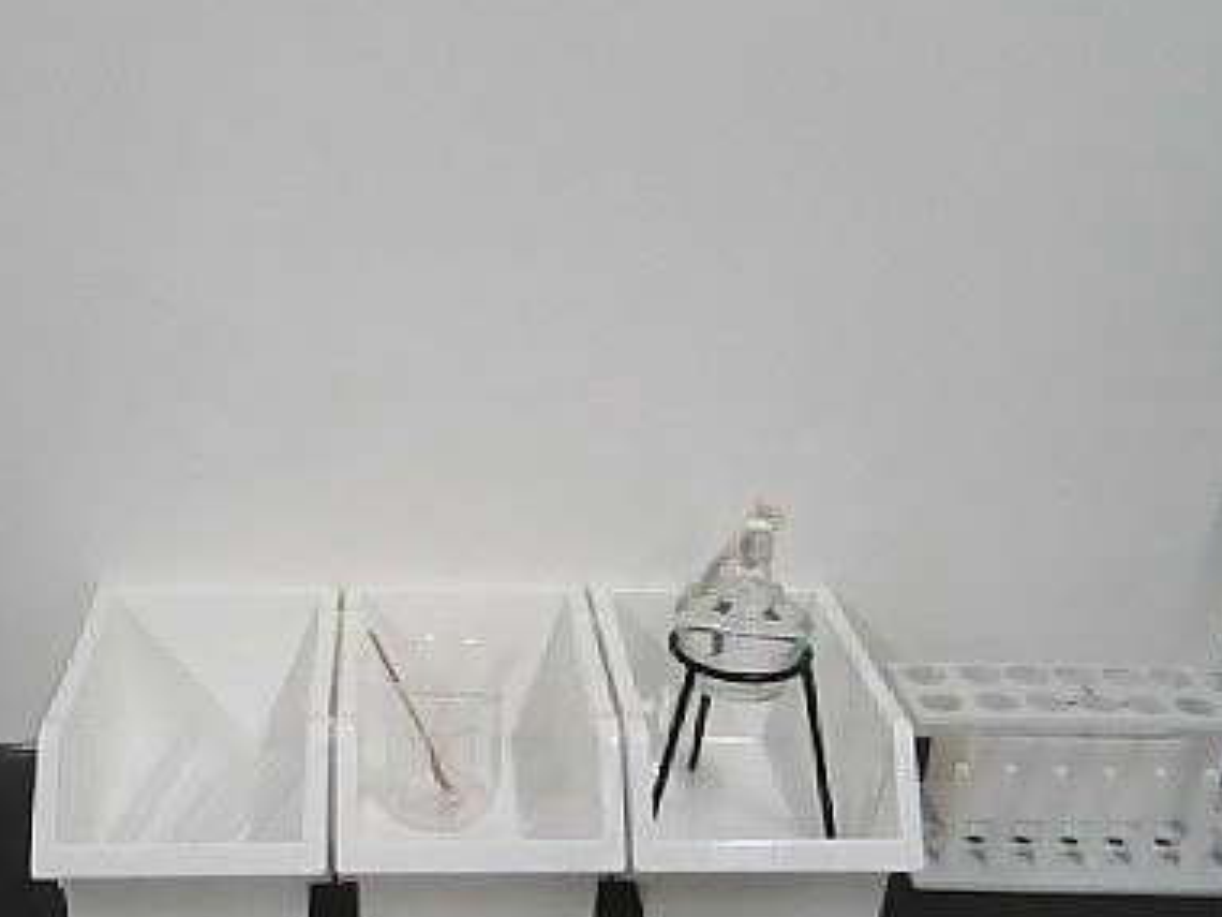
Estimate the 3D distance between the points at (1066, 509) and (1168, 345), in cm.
11.5
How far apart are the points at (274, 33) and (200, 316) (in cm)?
16.6
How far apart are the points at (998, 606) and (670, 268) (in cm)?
31.8
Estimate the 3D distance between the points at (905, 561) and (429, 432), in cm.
31.6
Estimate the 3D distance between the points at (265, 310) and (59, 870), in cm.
34.9
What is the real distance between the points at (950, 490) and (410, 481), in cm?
34.0
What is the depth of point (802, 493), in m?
0.993
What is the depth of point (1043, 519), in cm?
100.9
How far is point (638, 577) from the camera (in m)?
1.013
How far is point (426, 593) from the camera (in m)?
1.013
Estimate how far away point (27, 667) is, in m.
1.034
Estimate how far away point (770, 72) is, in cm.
89.4
